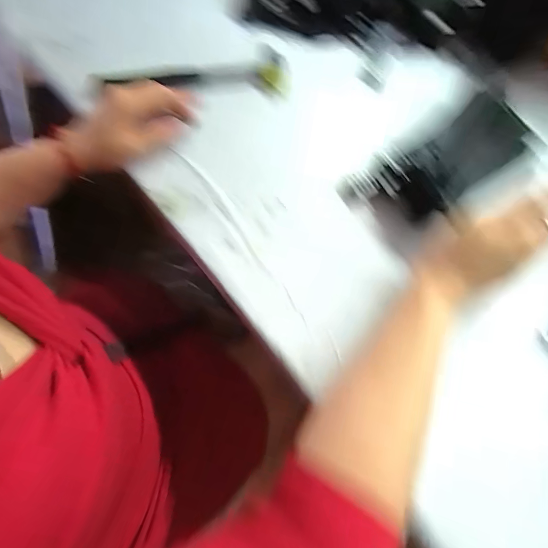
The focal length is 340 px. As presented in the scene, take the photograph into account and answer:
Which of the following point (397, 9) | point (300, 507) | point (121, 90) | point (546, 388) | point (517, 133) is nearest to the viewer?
point (300, 507)

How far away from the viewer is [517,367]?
29.3 centimetres

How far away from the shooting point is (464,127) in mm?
409

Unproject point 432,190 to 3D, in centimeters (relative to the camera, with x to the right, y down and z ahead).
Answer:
(16.2, -8.5, 34.6)

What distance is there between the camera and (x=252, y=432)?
415mm

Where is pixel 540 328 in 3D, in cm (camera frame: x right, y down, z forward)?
(24.1, 4.9, 30.7)

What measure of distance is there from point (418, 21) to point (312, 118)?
0.692 ft

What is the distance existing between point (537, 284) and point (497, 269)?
2.88 inches

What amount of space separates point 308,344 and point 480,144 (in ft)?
1.043

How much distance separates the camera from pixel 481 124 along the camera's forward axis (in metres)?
0.402

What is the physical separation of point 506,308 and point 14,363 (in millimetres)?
396

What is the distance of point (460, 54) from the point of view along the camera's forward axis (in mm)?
474

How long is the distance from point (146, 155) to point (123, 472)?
319 millimetres

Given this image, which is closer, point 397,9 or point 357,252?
point 357,252

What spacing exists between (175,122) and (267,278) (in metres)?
0.206

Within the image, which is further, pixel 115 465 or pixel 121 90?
pixel 121 90

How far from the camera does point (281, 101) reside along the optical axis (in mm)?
448

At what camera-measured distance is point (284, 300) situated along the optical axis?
32.2 cm

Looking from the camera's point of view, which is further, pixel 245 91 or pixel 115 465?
pixel 245 91

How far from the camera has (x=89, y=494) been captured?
260 millimetres

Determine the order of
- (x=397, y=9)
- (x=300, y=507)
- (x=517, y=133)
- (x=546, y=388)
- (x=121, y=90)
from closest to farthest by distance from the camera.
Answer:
(x=300, y=507), (x=546, y=388), (x=121, y=90), (x=517, y=133), (x=397, y=9)

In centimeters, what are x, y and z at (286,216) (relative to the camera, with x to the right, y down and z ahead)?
(1.3, -6.2, 36.4)

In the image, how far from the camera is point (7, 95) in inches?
19.40
